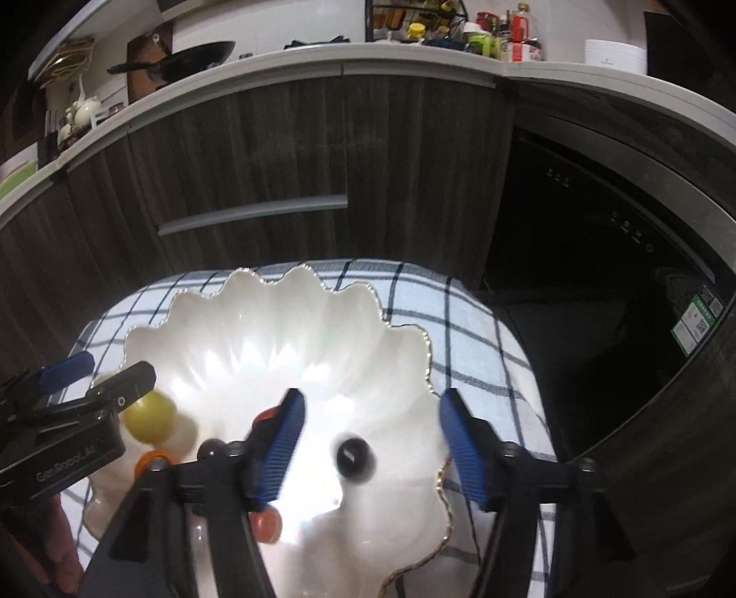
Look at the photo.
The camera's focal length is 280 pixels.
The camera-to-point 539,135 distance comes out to 415 mm.
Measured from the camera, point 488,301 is 798 mm away.
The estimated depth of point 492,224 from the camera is 712 mm.
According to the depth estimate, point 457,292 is 311 mm from the camera.
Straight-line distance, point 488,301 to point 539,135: 501 mm.
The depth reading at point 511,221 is 612 mm.
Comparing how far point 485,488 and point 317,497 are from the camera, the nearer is point 485,488.
